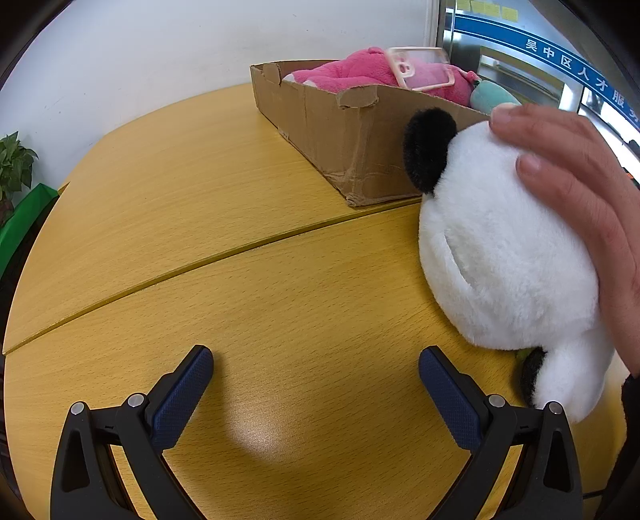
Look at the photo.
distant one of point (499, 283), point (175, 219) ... point (175, 219)
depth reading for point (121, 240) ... 6.3 in
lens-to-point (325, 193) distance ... 7.4 in
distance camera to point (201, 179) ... 8.1 in
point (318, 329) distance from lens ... 4.9 in
